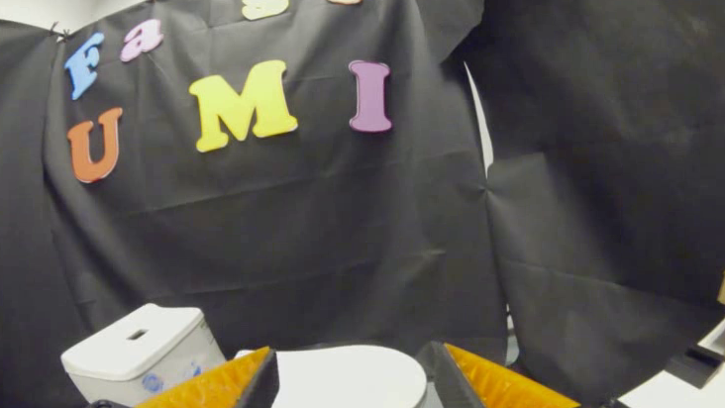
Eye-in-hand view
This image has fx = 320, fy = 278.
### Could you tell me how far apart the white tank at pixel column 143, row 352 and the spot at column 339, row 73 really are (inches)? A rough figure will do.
46 in

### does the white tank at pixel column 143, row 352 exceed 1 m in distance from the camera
nope

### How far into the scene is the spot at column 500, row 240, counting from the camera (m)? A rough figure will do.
0.97 m

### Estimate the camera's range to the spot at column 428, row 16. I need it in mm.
940 mm

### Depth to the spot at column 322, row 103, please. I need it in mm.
1137 mm

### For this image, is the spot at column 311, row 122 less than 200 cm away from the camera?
yep

